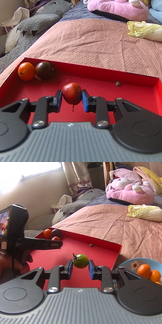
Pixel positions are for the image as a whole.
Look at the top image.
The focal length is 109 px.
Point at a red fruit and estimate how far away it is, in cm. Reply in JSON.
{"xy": [71, 95], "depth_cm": 13.5}
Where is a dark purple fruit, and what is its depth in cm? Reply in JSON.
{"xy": [44, 70], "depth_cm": 21.9}
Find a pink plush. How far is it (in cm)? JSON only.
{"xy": [116, 6], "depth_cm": 46.2}
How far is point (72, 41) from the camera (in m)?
0.343
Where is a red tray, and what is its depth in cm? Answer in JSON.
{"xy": [107, 73], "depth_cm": 22.1}
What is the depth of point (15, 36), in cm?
74.0
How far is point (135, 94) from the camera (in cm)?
20.2
